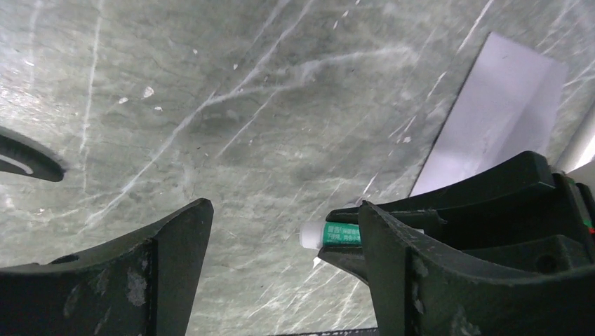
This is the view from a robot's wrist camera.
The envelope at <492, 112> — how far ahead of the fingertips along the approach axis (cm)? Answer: 15.1 centimetres or so.
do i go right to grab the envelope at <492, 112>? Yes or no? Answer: yes
